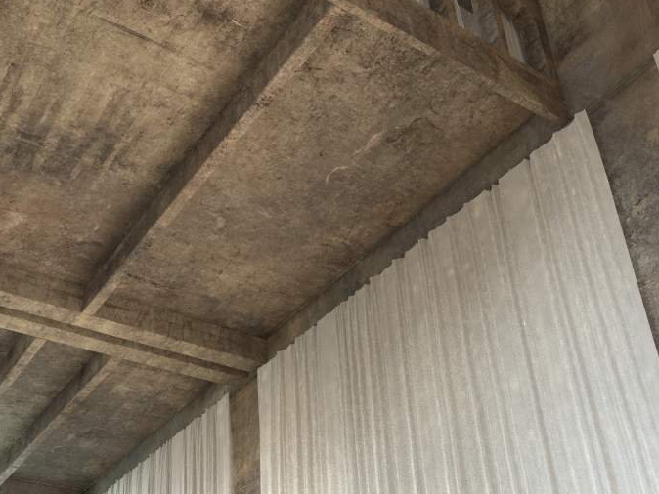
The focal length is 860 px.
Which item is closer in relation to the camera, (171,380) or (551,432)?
(551,432)

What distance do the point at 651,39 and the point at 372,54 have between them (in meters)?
3.27

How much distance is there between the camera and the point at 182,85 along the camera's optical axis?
11.0m

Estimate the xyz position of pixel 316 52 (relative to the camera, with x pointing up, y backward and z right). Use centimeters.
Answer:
(234, -1075, -17)

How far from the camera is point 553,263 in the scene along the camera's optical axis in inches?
409

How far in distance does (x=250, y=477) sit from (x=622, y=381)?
796cm

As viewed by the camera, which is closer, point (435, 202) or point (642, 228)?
point (642, 228)

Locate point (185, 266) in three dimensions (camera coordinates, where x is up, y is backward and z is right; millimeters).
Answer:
(-316, -14118, -2376)

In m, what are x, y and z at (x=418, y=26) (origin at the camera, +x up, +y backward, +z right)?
(2.48, -10.14, 1.01)

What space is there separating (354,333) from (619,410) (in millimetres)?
5202

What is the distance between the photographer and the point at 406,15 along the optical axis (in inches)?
398

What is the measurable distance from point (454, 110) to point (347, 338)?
3.97m

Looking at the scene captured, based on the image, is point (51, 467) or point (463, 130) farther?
point (51, 467)

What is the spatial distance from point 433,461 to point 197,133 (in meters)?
5.38

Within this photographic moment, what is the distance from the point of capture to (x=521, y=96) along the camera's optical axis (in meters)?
10.8

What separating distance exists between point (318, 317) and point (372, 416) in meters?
2.85

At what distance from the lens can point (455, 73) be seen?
36.7 ft

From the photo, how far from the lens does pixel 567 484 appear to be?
921cm

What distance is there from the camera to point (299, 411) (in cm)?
1416

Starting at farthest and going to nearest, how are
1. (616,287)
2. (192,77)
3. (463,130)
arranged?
(463,130), (192,77), (616,287)

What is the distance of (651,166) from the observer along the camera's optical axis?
9.94m

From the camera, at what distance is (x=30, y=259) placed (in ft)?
44.9

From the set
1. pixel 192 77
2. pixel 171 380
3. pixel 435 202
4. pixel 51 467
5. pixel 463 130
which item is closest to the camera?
pixel 192 77
